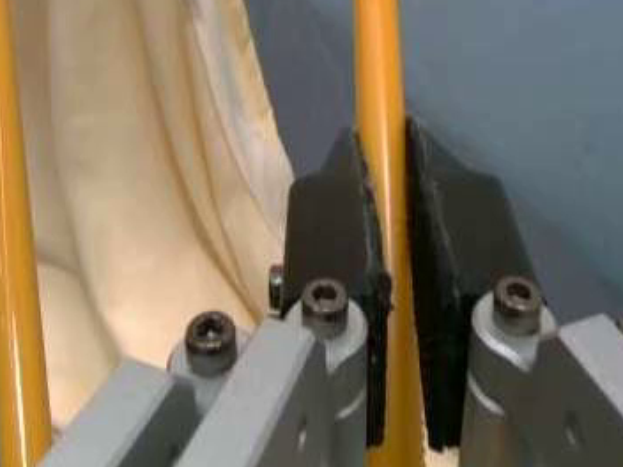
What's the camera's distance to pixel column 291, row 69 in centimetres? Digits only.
55.6
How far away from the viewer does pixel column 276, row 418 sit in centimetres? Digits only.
6.8
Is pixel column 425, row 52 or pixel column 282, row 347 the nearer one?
pixel column 282, row 347
